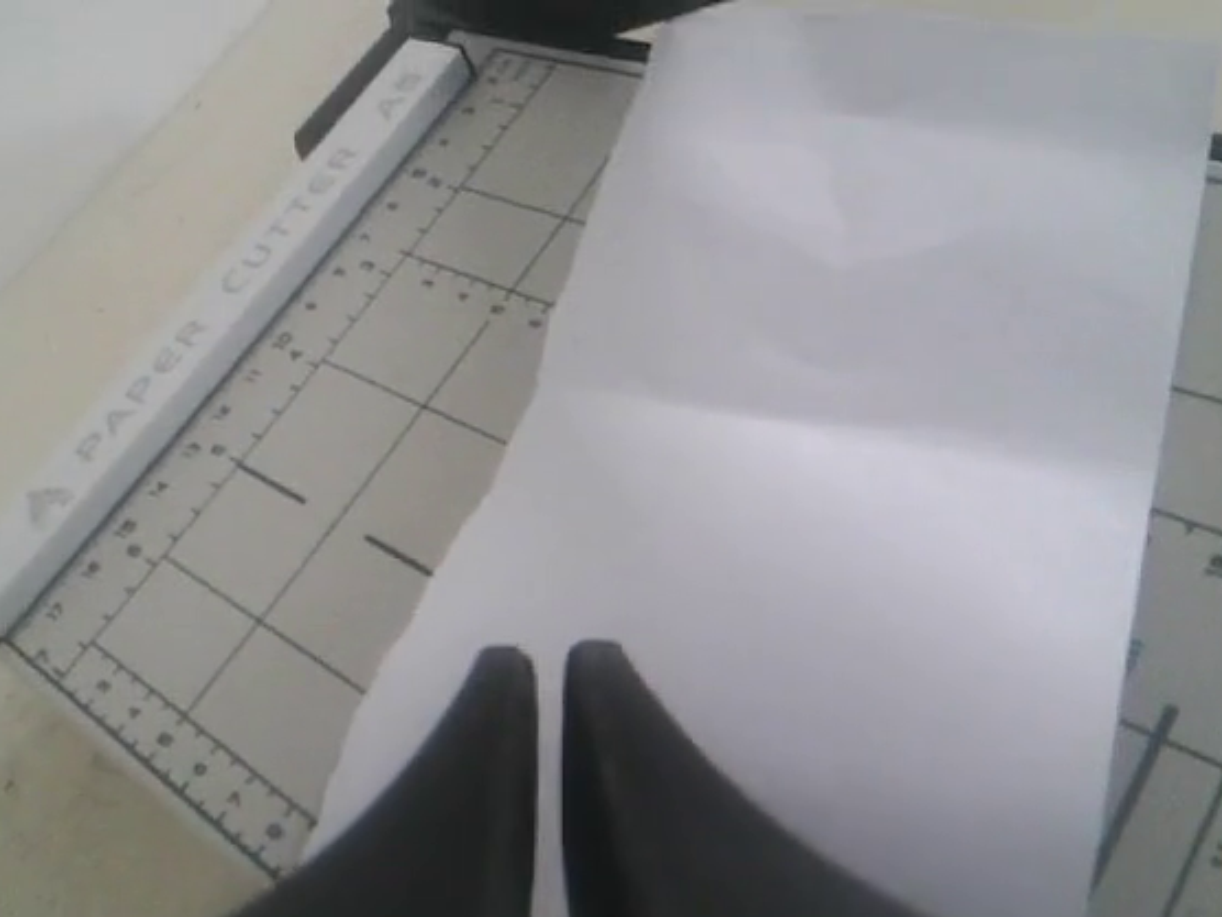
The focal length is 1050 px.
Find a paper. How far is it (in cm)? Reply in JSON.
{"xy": [831, 460], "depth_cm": 17.1}
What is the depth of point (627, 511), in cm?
18.0
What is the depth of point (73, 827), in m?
0.23
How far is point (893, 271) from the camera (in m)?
0.18
